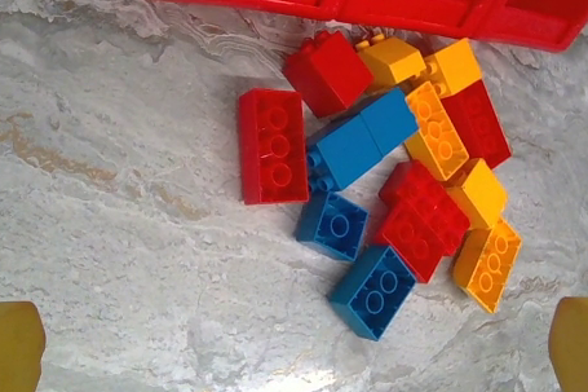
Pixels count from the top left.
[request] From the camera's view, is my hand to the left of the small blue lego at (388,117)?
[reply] Yes
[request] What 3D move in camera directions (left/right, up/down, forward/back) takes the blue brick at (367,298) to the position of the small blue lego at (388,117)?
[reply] Right 1.6 centimetres, up 10.7 centimetres, forward 1.8 centimetres
